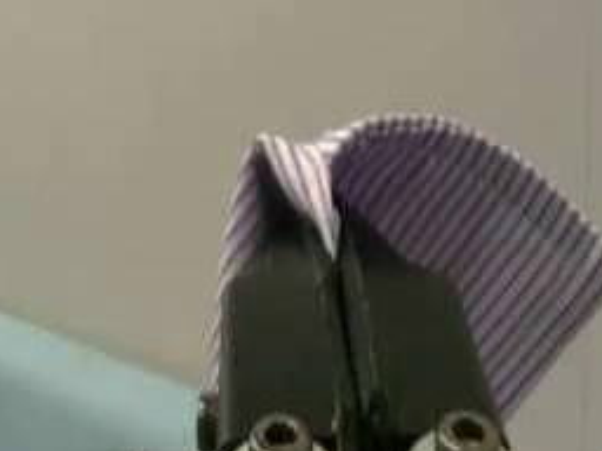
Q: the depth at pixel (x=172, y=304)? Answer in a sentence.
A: Measured from the camera, pixel (x=172, y=304) is 1002 millimetres away.
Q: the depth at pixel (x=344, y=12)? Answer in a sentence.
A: Measured from the camera, pixel (x=344, y=12) is 754 millimetres away.
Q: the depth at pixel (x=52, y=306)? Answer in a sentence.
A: Measured from the camera, pixel (x=52, y=306) is 1212 millimetres away.
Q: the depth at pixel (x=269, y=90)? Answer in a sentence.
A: Measured from the camera, pixel (x=269, y=90) is 837 millimetres away.
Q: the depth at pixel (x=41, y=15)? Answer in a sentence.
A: Measured from the camera, pixel (x=41, y=15) is 1160 millimetres away.
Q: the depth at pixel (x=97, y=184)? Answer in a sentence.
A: Measured from the camera, pixel (x=97, y=184) is 1099 millimetres away.
